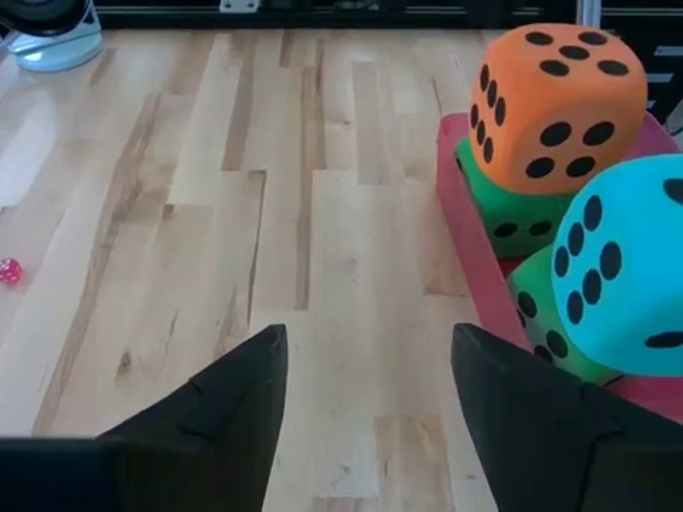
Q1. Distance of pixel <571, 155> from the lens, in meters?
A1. 0.279 m

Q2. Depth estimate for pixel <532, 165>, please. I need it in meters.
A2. 0.284 m

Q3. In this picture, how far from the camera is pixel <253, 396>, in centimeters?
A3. 7.4 cm

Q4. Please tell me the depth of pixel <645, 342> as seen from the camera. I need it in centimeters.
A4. 20.3 cm

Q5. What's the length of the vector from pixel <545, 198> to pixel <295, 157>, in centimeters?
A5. 23.7 cm

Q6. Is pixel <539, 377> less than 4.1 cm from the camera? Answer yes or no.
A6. no

